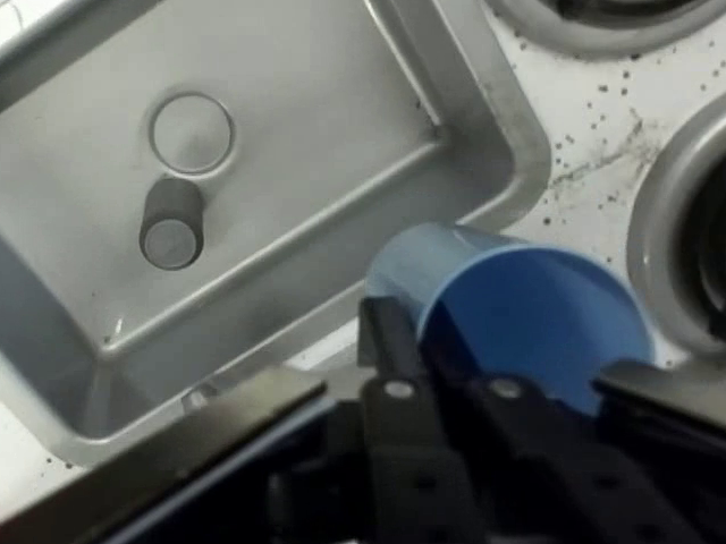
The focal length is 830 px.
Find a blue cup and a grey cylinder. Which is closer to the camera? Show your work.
Blue cup: pixel (517, 308), depth ≈ 19.6 cm
Grey cylinder: pixel (169, 237), depth ≈ 35.1 cm
Depths: 19.6 < 35.1
Closer: blue cup
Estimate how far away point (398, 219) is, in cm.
36.2
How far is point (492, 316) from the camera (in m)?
0.201
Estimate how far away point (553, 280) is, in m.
0.185
